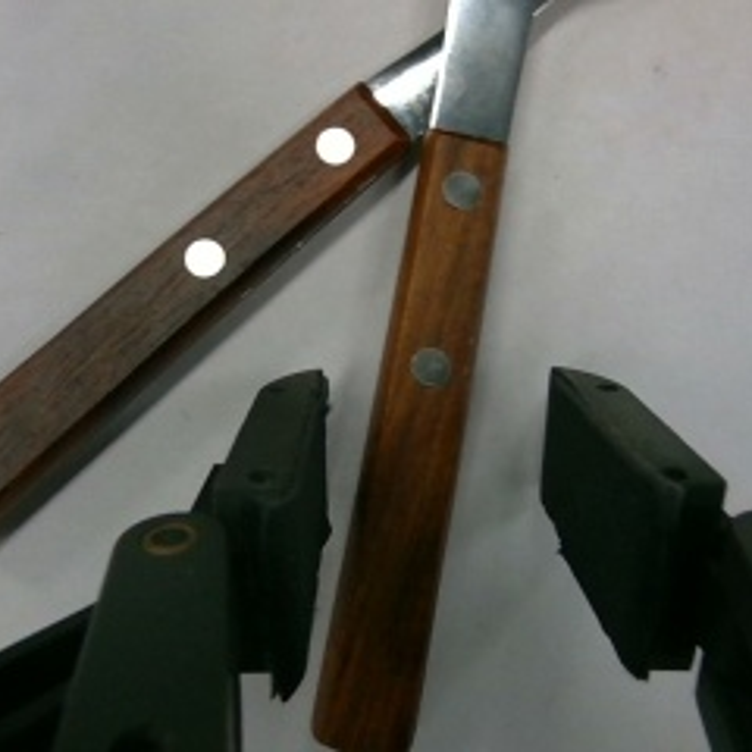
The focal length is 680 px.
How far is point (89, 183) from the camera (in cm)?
11.5
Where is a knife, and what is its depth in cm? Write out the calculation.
Location: (371, 687)
Edge pixels: (385, 366), (471, 381)
Apparent size = sqrt((471 - 385)**2 + (381 - 366)**2) = 87 px
Physical size ~ 1.4 cm
Distance = focal length * physical size / apparent size = 680 * 1.4 / 87 = 10.9 cm
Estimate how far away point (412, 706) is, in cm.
10.5
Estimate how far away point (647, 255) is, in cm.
11.6
